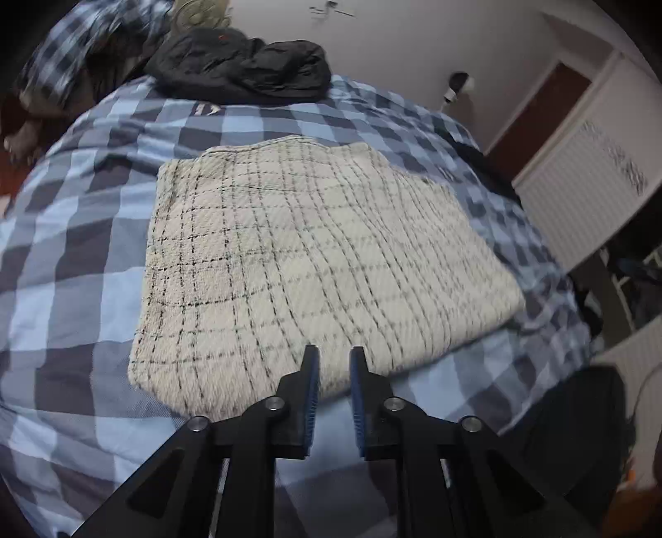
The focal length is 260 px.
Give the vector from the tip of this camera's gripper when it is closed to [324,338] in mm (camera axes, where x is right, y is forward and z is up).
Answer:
(-8, 59, -5)

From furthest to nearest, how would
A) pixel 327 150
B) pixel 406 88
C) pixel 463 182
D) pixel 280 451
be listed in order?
pixel 406 88, pixel 463 182, pixel 327 150, pixel 280 451

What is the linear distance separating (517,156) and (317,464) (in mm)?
3176

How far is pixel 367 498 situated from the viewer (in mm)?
169

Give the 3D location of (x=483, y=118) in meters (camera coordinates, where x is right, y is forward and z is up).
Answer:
(1.663, 2.065, 1.901)

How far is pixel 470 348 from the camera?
12.04 inches

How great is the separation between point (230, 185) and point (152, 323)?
18.5cm

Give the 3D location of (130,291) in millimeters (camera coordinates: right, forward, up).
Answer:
(-199, 188, -5)

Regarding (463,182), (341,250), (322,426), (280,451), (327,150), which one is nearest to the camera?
(280,451)

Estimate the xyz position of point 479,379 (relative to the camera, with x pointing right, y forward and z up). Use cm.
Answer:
(19.1, 28.5, -12.4)

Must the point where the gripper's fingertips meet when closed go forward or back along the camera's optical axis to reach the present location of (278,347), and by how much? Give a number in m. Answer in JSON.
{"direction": "forward", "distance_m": 0.045}

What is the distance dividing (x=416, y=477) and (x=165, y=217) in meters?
0.285

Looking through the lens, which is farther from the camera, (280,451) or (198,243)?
(198,243)

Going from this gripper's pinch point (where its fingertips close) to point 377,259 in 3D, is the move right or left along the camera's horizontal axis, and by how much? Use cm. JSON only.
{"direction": "right", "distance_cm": 4.4}

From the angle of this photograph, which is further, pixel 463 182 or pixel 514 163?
pixel 514 163

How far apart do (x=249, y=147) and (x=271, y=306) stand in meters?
0.252

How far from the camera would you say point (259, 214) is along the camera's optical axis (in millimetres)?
270

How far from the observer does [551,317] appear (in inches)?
17.86

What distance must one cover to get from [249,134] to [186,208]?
235 mm

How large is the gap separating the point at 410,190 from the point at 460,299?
0.224 meters

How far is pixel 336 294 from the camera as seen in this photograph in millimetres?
225

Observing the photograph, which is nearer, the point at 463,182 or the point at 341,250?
the point at 341,250

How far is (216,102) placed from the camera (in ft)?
1.355

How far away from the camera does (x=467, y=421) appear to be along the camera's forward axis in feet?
0.211

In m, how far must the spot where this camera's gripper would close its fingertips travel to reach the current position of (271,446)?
0.073

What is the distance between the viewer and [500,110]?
1955 mm

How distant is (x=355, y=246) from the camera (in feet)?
0.875
